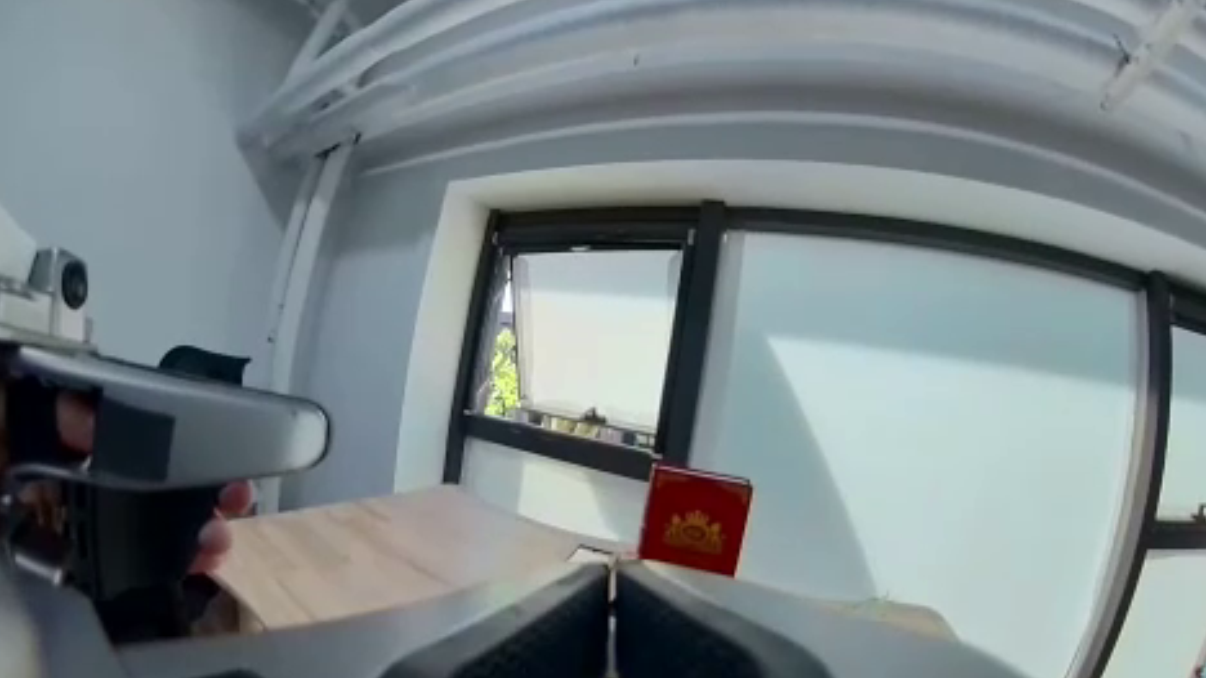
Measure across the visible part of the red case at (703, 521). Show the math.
Real span ~ 16.9 cm
Endpoints: (644, 509), (743, 529)
Span in pixels = sqrt((743 - 644)**2 + (529 - 509)**2) = 101 px
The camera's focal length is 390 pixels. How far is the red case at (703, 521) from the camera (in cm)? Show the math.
Distance from the camera = focal length * real span / span in pixels = 390 * 16.9 / 101 = 65.3 cm
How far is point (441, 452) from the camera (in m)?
1.474
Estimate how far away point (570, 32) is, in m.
0.804
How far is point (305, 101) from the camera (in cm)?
107.6
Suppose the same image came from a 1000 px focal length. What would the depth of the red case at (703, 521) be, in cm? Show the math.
Distance from the camera = focal length * real span / span in pixels = 1000 * 16.9 / 101 = 167.3 cm
